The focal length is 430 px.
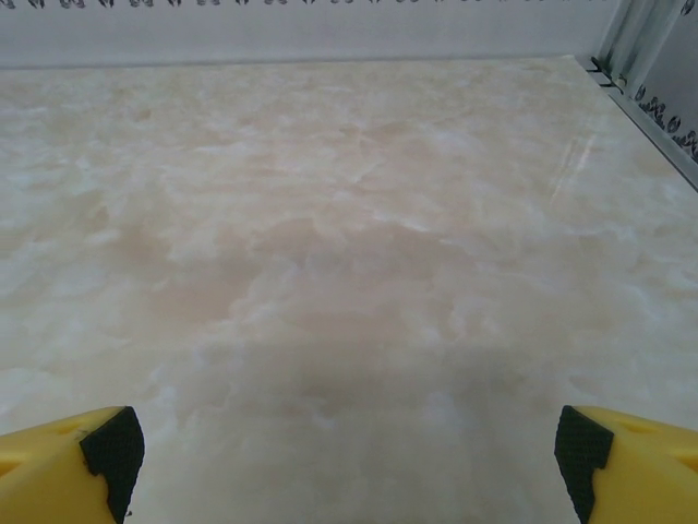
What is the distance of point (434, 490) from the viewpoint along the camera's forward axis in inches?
6.12

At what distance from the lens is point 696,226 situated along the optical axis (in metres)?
0.249

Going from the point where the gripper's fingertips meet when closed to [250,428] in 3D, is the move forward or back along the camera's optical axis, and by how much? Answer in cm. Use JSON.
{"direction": "forward", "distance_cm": 7.7}

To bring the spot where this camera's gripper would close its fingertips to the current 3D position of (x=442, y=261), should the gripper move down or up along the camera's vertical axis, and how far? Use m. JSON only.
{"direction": "up", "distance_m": 0.038}

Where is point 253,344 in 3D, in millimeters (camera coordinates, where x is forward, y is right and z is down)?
(195, -43, 35)

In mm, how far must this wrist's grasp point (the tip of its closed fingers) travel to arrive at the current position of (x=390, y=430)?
84

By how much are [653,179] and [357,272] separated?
0.694ft

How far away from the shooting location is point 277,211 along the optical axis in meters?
0.255

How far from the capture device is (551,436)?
169mm

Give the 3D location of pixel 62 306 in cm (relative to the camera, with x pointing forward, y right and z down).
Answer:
(20.8, -14.0, 1.9)

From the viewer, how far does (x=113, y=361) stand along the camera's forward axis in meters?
0.188

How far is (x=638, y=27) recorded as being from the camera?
1.322 ft

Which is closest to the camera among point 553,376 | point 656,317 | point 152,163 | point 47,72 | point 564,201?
point 553,376

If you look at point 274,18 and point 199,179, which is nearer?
point 199,179

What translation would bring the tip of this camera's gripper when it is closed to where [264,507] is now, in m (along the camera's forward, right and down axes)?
(0.058, -0.031, 0.050)

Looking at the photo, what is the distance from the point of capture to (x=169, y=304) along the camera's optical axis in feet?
0.688

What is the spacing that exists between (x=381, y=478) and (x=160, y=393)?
97mm

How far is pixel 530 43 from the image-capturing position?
16.52 inches

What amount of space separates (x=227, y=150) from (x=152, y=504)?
22.0 cm

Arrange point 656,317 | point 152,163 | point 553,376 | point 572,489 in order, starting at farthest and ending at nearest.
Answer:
1. point 152,163
2. point 656,317
3. point 553,376
4. point 572,489

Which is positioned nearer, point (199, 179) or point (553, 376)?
point (553, 376)

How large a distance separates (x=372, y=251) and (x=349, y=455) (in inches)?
4.23

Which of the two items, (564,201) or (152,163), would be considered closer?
(564,201)

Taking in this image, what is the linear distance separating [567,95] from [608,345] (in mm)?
246

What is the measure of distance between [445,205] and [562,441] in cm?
18.3

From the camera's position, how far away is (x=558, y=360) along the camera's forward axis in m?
0.191

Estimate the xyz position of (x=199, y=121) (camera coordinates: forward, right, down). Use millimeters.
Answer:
(320, -112, -108)
